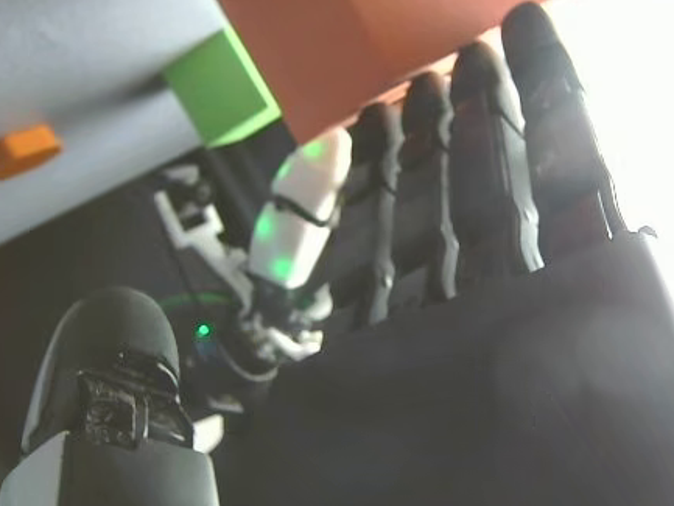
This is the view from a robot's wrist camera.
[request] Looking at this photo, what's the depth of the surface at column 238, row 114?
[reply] 37.4 centimetres
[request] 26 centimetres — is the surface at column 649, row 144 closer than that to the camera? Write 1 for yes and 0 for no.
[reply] 0
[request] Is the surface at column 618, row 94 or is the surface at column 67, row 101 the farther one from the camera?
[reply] the surface at column 618, row 94
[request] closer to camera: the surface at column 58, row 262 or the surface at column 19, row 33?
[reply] the surface at column 19, row 33
